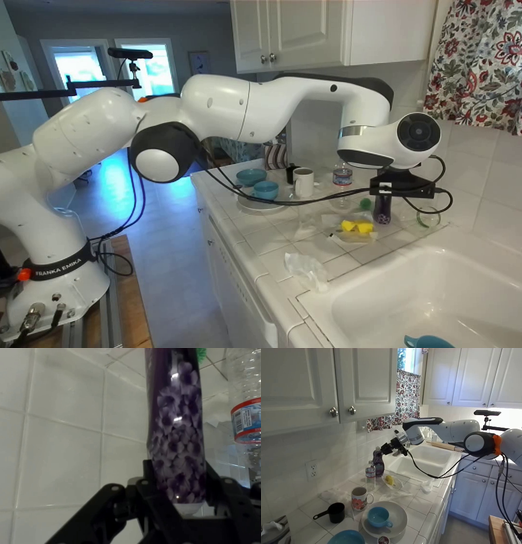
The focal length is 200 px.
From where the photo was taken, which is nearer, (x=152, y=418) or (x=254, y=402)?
(x=152, y=418)

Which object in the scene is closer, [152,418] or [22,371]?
[152,418]

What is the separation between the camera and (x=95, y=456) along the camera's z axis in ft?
0.994

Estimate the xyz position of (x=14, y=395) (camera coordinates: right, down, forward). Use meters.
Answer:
(-0.132, -0.058, 0.234)

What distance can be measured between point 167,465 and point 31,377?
0.684 ft

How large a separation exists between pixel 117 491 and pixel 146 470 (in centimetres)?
3.6

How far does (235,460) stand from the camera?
75.2cm

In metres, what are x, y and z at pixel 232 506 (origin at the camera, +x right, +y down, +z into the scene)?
(0.048, 0.029, 0.092)

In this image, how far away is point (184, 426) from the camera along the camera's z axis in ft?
0.446

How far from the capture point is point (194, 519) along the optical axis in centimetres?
9.4

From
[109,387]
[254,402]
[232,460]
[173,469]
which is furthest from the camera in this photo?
[232,460]

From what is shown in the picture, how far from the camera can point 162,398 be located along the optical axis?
140mm

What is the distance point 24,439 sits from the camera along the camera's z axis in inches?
9.31

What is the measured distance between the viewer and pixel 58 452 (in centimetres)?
26.3

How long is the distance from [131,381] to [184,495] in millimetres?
287

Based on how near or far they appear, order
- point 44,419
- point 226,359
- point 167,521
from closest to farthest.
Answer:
point 167,521
point 44,419
point 226,359

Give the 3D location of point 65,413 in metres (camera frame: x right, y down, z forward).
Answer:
(-0.088, -0.044, 0.276)

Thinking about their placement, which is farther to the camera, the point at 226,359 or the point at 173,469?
the point at 226,359

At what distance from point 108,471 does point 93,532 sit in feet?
0.754

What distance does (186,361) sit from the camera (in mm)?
137

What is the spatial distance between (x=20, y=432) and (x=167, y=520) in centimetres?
21.1

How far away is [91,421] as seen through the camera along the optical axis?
304 mm

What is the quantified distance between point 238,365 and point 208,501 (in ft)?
0.671
